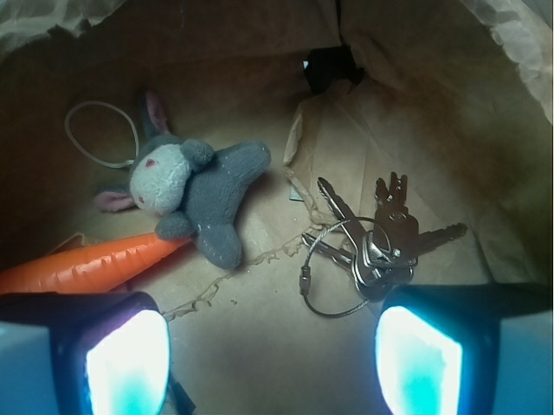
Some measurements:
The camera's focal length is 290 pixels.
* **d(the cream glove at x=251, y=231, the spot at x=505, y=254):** not in the image
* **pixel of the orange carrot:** x=96, y=264
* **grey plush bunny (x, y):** x=203, y=186
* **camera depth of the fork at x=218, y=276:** not visible
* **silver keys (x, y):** x=381, y=242
